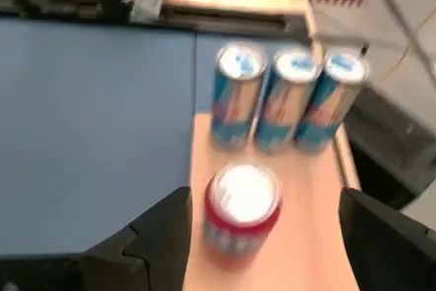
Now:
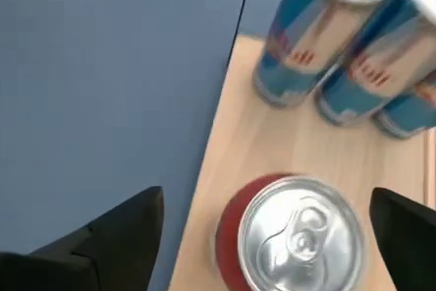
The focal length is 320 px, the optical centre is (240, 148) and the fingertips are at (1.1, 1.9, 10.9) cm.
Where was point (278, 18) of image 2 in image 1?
[213, 97]
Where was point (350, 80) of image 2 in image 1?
[266, 121]
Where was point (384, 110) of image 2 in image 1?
[298, 137]
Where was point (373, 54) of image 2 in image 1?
[272, 103]
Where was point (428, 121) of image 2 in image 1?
[324, 136]
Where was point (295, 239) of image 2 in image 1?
[247, 194]
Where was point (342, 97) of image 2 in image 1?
[267, 133]
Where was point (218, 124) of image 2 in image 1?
[194, 169]
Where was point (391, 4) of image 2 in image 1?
[269, 75]
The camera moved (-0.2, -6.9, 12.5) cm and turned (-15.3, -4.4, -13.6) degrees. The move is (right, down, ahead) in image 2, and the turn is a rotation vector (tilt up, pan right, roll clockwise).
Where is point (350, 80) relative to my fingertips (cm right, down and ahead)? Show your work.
In image 1: (266, 121)
Lens distortion: small
Without the rotation = (266, 121) rotated by (15.3, 4.4, 13.6) degrees = (310, 41)
Shift in x = 310 − 350 = -40 px
Pixels from centre = 310 − 240 = 70 px
Depth = (focal length × move right − pixels from centre × move ahead) / shift = (320 × (-0.2) − 70 × 12.5) / (-40) = (-64 − 875) / (-40) = -939 / (-40) = 23.5 cm
Right of the camera = (x − centre x) × depth / focal length = (350 − 240) × 23.5 / 320 = 8.1 cm
Down from the camera = (y − centre y) × depth / focal length = (80 − 148) × 23.5 / 320 = -5.0 cm
From the fingertips = (right, down, depth) − fingertips = (8.1, -5.0, 23.5) − (1.1, 1.9, 10.9) = (7.0, -6.9, 12.6) cm
Between the fingers? no
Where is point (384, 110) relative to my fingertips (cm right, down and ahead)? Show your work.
In image 1: (298, 137)
Lens distortion: small
Without the rotation = (298, 137) rotated by (15.3, 4.4, 13.6) degrees = (338, 67)
Shift in x = 338 − 384 = -46 px
Pixels from centre = 338 − 240 = 98 px
Depth = (focal length × move right − pixels from centre × move ahead) / shift = (320 × (-0.2) − 98 × 12.5) / (-46) = (-64 − 1225) / (-46) = -1289 / (-46) = 28.0 cm
Right of the camera = (x − centre x) × depth / focal length = (384 − 240) × 28.0 / 320 = 12.6 cm
Down from the camera = (y − centre y) × depth / focal length = (110 − 148) × 28.0 / 320 = -3.3 cm
From the fingertips = (right, down, depth) − fingertips = (12.6, -3.3, 28.0) − (1.1, 1.9, 10.9) = (11.5, -5.2, 17.1) cm
Between the fingers? no
